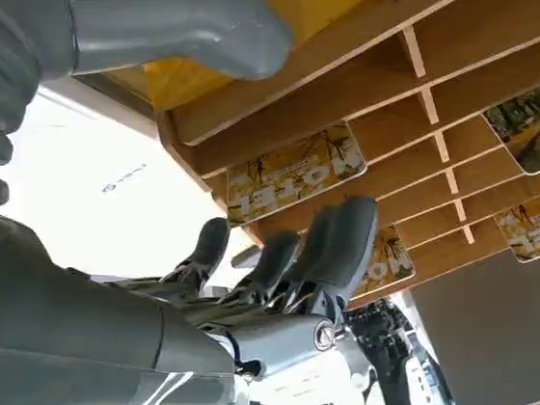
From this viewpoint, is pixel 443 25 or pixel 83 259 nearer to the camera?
pixel 443 25

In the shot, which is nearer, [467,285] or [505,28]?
[505,28]

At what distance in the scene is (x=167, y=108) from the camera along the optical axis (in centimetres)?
17.8

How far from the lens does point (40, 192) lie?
10.36 inches

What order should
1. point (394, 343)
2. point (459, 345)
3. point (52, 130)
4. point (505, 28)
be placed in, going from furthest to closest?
1. point (394, 343)
2. point (459, 345)
3. point (52, 130)
4. point (505, 28)

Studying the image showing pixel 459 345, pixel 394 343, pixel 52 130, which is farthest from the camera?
pixel 394 343

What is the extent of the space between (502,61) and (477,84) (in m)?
0.01

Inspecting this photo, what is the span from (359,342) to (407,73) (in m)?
1.94

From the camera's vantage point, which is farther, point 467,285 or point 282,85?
point 467,285

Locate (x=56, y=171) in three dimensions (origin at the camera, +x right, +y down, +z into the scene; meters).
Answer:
(-0.122, -0.018, 0.247)

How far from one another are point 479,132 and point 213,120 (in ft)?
0.41

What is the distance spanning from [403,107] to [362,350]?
1.90 m

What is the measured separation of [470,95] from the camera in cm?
17.7

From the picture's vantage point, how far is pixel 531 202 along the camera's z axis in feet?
0.71

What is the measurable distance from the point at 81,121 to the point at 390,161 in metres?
0.15

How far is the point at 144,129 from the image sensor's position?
233mm

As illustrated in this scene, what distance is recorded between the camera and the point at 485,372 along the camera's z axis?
0.30 m

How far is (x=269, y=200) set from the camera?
0.16 m

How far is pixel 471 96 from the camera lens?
6.98 inches

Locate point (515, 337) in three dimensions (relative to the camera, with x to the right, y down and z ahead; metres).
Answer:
(0.190, 0.105, 0.308)

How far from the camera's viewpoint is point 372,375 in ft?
5.96

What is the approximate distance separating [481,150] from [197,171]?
13.3 cm

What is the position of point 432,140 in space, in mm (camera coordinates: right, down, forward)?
(80, -30, 201)
